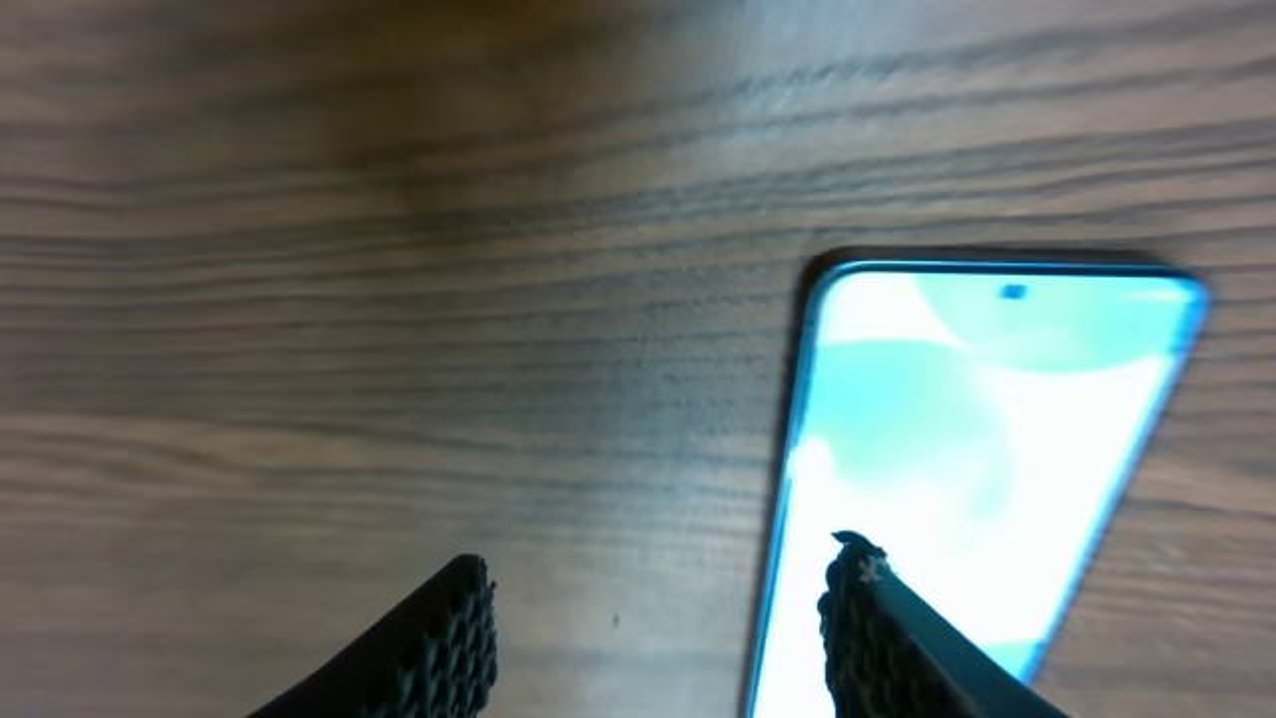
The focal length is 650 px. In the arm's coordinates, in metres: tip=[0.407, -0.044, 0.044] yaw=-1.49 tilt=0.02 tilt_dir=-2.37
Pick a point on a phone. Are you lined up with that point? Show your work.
Phone: pixel (985, 371)
Where the gripper would land: (633, 405)
Offset right in the image: about 0.071 m
Offset up in the image: about 0.013 m
Image right, in the arm's axes = (cos(yaw), sin(yaw)) = (cos(-1.49), sin(-1.49)) = (0.081, -0.997)
Image up, in the arm's axes = (-sin(yaw), cos(yaw)) = (0.997, 0.081)
Move = offset right * image right + offset up * image up = 0.071 * (0.081, -0.997) + 0.013 * (0.997, 0.081) = (0.019, -0.070) m
Goal = tip + move = (0.407, -0.044) + (0.019, -0.070) = (0.426, -0.114) m
Distance to move = sqrt(0.019^2 + (-0.070)^2) = 0.073 m
Lined up (within 0.02 m)? 0.073 >= 0.02, so no
